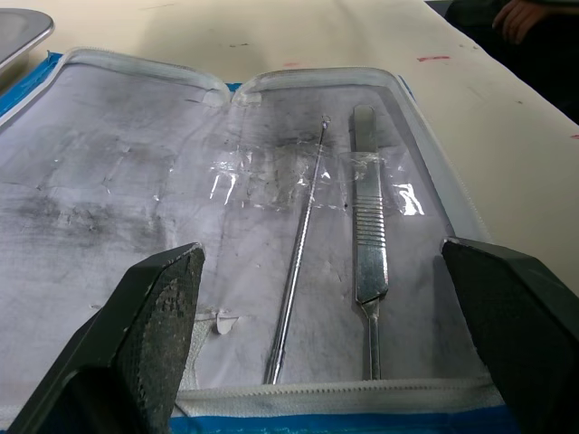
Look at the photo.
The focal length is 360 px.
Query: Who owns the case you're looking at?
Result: I can't tell who owns it from the photo.
Query: camera-to-flat ribbed handle located at (368, 244) minus camera-to-spot at (14, 382), in millimeters? A rough figure will do. Write numbers in words.
Result: twenty-seven millimetres
Query: What is the depth value of the thin probe located at (296, 270), in millimeters? A rough figure will do. Write numbers in words.
Result: ninety-six millimetres
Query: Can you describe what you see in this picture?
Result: Two metal tools, one thin and rod-like and one with a flat ribbed handle, lie in an open, worn grey case with blue edges on a pale table, between two dark gripper fingers.
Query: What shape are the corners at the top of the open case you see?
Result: They are rounded.
Query: Which of these two is further from the camera: the spot at (231, 371), the spot at (507, 98)?
Result: the spot at (507, 98)
Query: Judging by depth only, is the spot at (345, 178) nearer to the viewer than the spot at (211, 364)? True or false?
Result: false
